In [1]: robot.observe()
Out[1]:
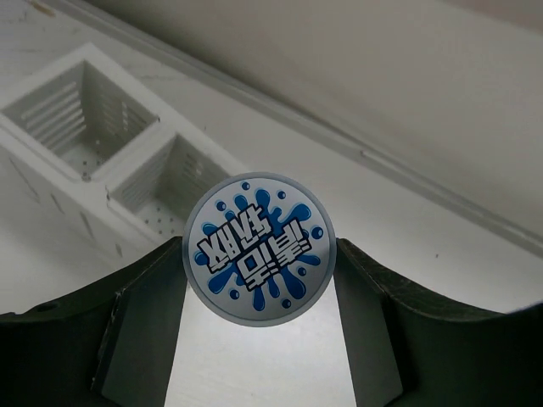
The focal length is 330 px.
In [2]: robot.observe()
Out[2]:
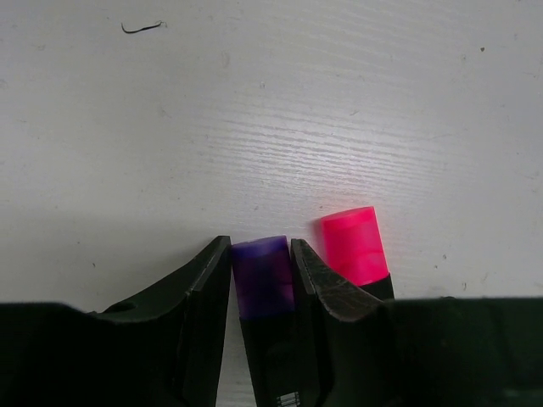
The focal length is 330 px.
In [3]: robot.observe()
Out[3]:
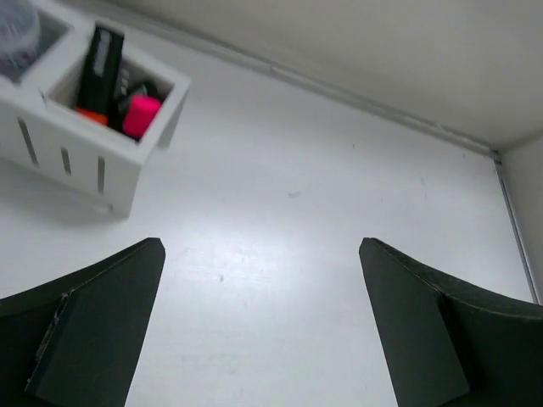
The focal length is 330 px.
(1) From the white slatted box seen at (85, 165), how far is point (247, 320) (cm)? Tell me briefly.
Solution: Straight line: 23.8 centimeters.
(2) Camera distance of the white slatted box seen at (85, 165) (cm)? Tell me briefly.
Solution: Looks like 29.4 centimeters.
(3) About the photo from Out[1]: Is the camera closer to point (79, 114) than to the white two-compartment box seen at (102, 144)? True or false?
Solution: true
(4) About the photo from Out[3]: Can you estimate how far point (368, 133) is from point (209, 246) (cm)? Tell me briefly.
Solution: Estimated: 37.2 centimeters.
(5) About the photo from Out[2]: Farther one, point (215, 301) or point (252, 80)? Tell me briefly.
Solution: I'd go with point (252, 80).
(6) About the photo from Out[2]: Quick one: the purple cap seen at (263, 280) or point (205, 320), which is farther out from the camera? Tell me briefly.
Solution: The purple cap seen at (263, 280), by depth.
